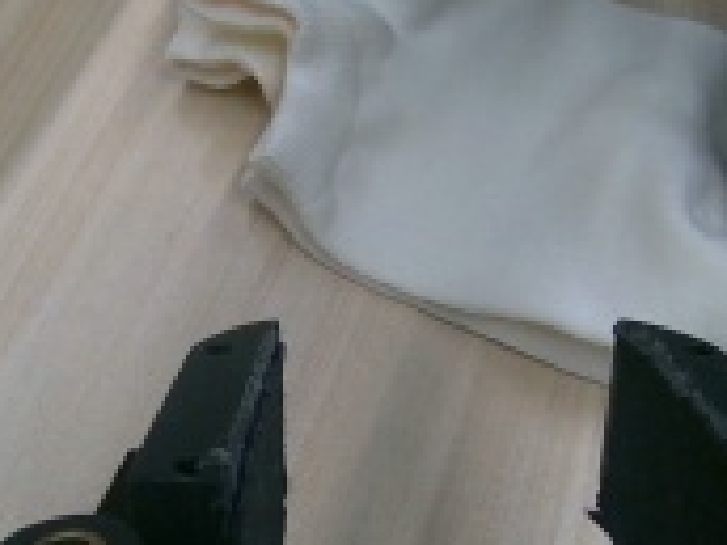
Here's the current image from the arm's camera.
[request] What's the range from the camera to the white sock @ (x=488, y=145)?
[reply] Roughly 19.5 centimeters from the viewpoint.
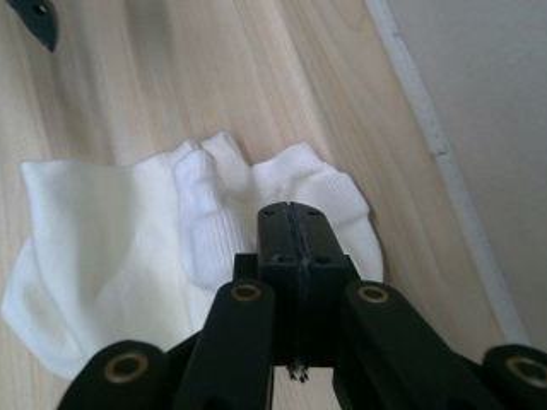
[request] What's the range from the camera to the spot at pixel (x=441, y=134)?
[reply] Roughly 15.0 centimeters from the viewpoint.
